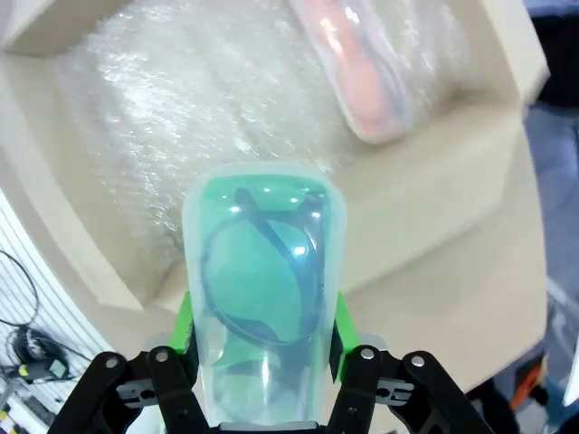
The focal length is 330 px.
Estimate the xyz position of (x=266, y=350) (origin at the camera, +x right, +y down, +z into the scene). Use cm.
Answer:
(-0.9, 4.7, 11.5)

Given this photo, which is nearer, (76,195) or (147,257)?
(76,195)

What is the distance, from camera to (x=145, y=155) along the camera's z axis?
0.283 meters

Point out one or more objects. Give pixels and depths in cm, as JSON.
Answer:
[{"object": "pink case", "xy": [365, 67], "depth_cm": 25.7}, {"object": "green case", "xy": [262, 289], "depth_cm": 11.2}]

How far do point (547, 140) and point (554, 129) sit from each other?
0.248ft

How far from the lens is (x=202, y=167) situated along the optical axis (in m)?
0.294

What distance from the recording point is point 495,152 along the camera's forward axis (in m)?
0.235

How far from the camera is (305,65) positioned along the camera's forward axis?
0.271 metres

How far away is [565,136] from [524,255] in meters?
1.438

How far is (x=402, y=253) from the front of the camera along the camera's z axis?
311 millimetres

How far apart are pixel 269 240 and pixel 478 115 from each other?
236 millimetres

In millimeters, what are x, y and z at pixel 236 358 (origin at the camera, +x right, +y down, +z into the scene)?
(-20, 51, 116)

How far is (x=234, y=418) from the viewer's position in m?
0.121

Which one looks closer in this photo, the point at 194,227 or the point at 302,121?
the point at 194,227

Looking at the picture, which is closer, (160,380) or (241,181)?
(160,380)

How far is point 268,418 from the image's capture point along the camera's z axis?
0.400ft

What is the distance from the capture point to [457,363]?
43.3 centimetres
